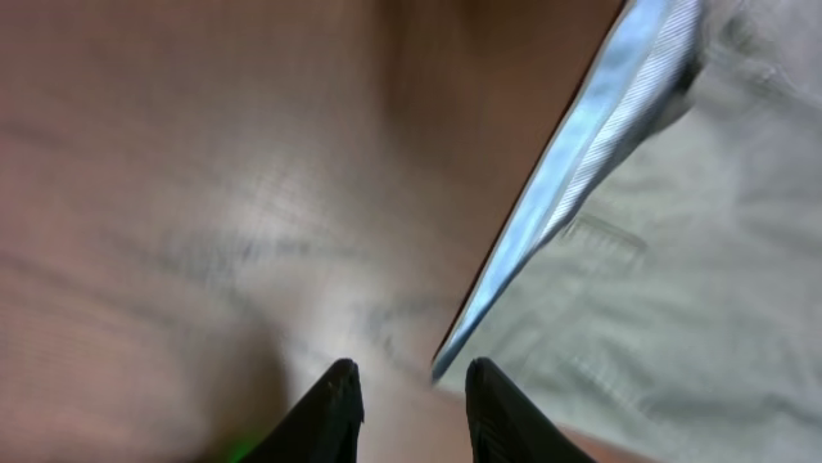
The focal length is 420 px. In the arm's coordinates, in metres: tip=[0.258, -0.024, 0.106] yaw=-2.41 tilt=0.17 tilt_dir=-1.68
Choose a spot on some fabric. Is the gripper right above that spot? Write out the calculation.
Fabric: at (649, 328)
Spot straight below the gripper: (381, 221)
Offset right in the picture ≈ 0.158 m
Offset up in the picture ≈ -0.071 m
Picture right, in the arm's axes = (cos(yaw), sin(yaw)) = (cos(-2.41), sin(-2.41)) = (-0.744, -0.668)
Picture up, in the arm's axes = (-sin(yaw), cos(yaw)) = (0.668, -0.744)
Move = offset right × picture right + offset up × picture up = 0.158 × (-0.744, -0.668) + (-0.071) × (0.668, -0.744) = (-0.165, -0.053) m
Goal = tip + move = (0.258, -0.024) + (-0.165, -0.053) = (0.093, -0.077) m
Length of the move = √((-0.165)² + (-0.053)²) = 0.173 m
Lined up (within 0.02 m)? 0.173 ≥ 0.02, so no
